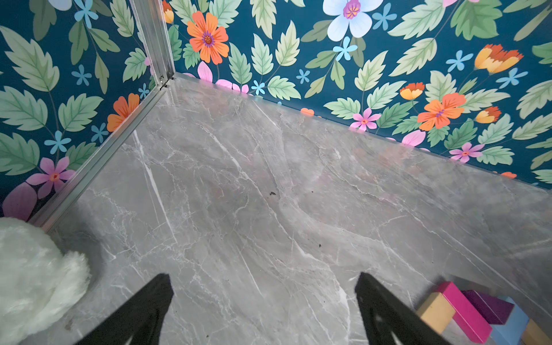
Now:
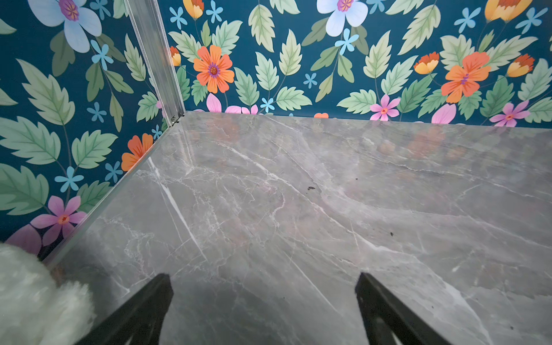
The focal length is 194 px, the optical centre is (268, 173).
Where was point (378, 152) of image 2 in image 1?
[340, 168]
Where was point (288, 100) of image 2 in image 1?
[279, 89]
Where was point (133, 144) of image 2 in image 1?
[119, 105]
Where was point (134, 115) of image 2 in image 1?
[120, 75]
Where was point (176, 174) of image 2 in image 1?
[158, 155]
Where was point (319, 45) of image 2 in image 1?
[318, 45]
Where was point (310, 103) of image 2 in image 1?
[299, 97]
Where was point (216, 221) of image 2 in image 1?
[188, 210]
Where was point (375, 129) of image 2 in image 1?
[348, 141]
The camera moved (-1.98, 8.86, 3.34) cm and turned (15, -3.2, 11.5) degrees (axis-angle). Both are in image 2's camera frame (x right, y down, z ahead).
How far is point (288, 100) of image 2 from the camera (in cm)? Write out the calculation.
Same point in image 1: (279, 89)
Lens distortion: small, but non-square pixels can throw off triangulation
Depth by eye ≈ 43.1 cm
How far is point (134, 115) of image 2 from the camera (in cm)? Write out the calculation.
Same point in image 1: (120, 75)
Lens distortion: small, but non-square pixels can throw off triangulation
Depth by eye ≈ 36.3 cm
